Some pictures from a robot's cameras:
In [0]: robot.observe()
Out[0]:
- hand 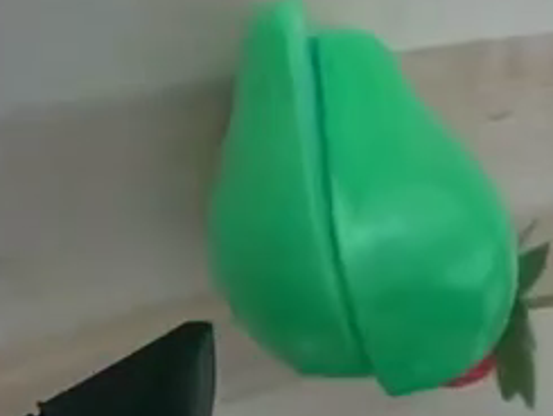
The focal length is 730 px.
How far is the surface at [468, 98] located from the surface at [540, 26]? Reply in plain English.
The distance is about 2.2 cm.
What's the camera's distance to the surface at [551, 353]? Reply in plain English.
20.8 cm from the camera.
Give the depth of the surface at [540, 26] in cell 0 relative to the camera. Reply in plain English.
It's 15.2 cm away.
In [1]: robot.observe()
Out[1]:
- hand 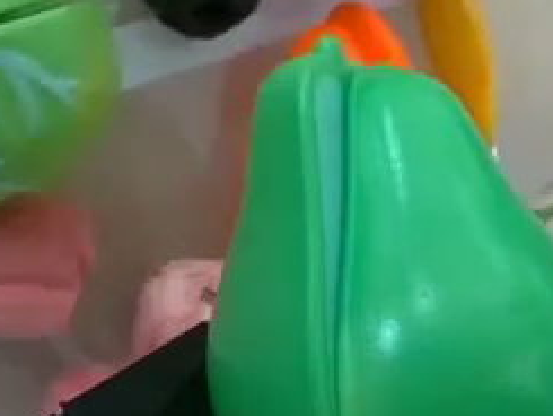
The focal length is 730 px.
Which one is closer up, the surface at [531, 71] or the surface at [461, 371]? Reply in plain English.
That's the surface at [461, 371].
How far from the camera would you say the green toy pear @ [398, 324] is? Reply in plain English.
Roughly 7.5 cm.
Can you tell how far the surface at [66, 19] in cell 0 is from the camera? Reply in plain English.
Depth: 11.8 cm.
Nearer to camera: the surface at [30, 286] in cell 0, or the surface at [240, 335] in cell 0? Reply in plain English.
The surface at [30, 286] in cell 0 is closer to the camera.
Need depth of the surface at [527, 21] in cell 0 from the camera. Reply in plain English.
It's 15.0 cm away.
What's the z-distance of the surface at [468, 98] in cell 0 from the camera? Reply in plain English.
Depth: 15.4 cm.
